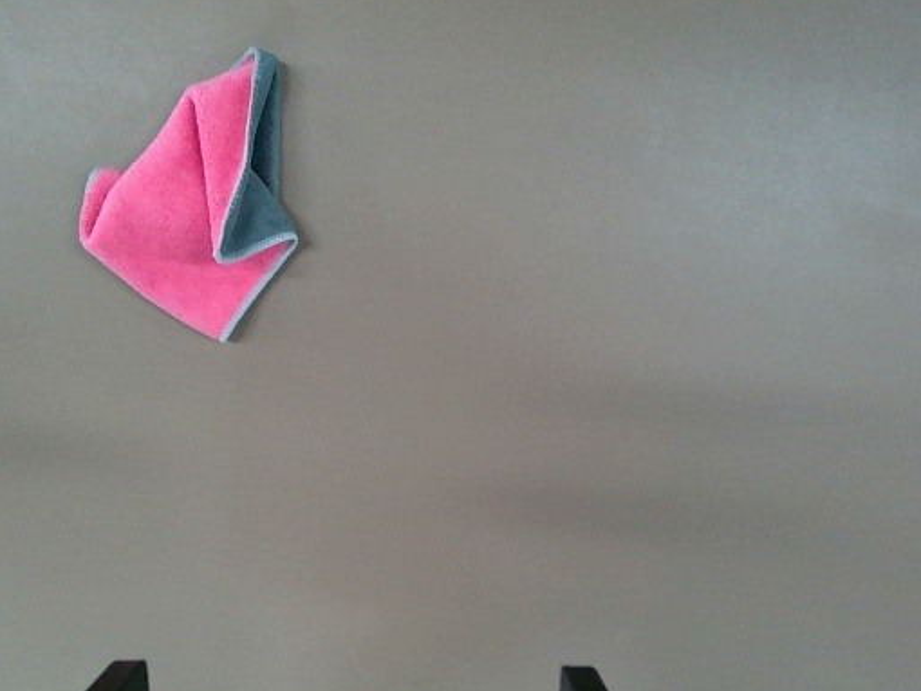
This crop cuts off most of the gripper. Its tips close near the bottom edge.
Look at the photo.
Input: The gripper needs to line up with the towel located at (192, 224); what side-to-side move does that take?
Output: 14.4 cm to the left.
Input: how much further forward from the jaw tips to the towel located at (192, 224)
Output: 37.1 cm.
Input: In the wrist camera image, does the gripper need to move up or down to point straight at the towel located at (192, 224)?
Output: Up.
